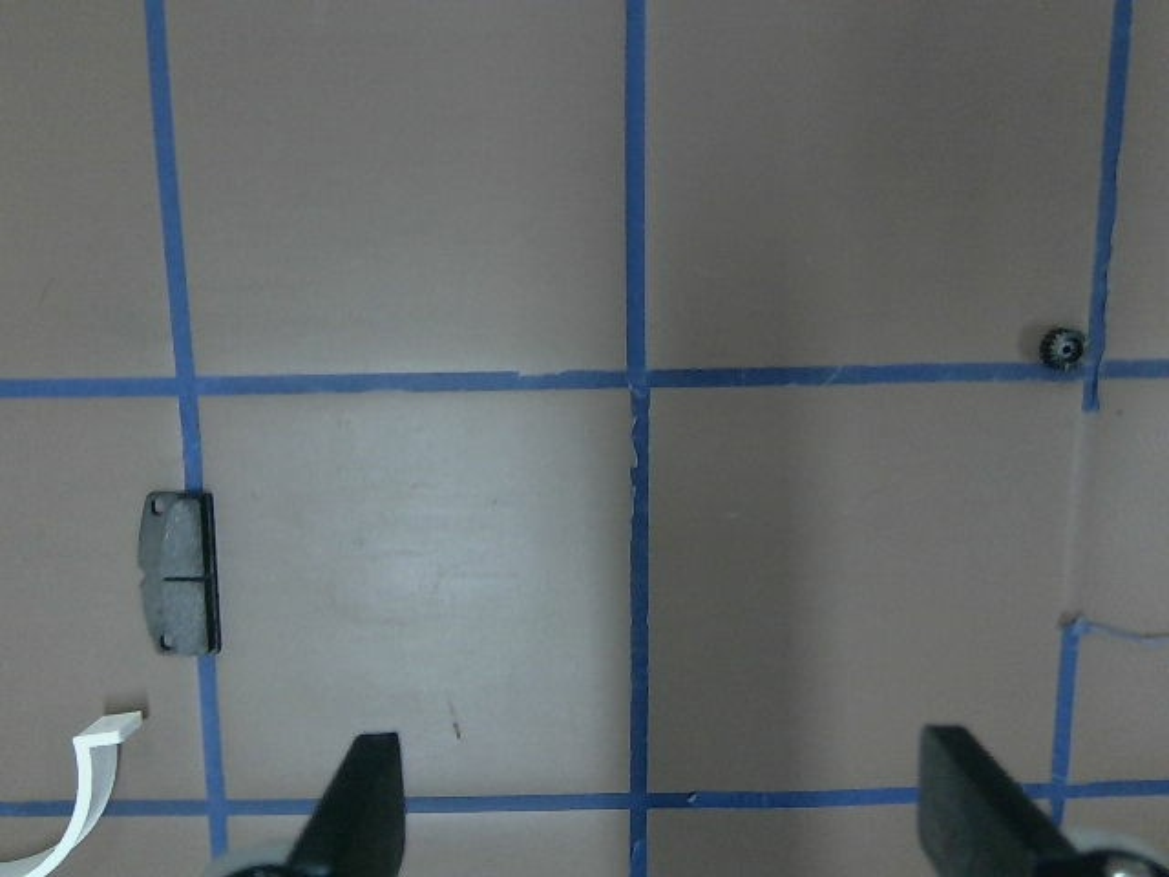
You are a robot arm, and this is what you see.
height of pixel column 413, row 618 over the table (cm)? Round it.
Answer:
about 0 centimeters
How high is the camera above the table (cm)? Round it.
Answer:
about 44 centimeters
